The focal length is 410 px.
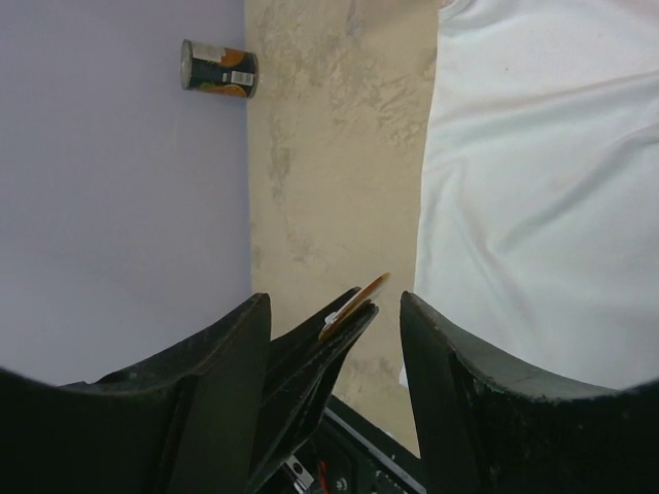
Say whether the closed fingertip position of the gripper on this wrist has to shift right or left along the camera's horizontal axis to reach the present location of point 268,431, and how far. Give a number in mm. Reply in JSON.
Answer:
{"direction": "left", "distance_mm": 25}

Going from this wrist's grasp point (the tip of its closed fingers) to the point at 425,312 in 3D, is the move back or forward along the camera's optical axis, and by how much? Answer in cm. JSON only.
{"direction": "back", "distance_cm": 3.1}

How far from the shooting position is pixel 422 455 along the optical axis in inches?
4.24

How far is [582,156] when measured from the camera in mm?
226

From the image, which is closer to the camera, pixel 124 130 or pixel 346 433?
pixel 346 433

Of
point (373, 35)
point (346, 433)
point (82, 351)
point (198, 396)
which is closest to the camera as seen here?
point (198, 396)

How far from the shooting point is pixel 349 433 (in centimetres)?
47.3

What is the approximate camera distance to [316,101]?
0.495m

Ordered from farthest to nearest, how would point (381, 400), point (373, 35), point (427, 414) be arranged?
point (381, 400)
point (373, 35)
point (427, 414)

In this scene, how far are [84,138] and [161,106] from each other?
0.128 m

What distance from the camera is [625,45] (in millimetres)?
204

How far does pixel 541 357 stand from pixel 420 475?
0.615 feet

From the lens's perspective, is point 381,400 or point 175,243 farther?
point 175,243

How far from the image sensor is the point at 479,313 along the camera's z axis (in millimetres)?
296

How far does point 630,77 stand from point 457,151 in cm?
11.7

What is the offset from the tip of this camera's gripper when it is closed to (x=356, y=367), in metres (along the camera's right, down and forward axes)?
(0.023, 0.110, 0.302)

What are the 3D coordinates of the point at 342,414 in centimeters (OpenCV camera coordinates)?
(0.6, 19.3, 48.3)

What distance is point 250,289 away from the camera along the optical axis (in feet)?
2.537

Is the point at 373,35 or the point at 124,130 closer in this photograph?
the point at 373,35

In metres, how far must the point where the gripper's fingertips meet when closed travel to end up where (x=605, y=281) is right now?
0.165

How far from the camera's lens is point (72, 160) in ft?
2.023

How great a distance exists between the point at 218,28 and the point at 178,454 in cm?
79.7

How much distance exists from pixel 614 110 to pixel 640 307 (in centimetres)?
10.3

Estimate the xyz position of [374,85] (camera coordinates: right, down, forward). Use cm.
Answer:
(3.5, -16.3, 39.2)

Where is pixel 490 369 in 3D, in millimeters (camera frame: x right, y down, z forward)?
(29, 22, 77)

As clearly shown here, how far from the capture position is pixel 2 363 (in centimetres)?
58.9

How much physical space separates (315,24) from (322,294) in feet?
1.085
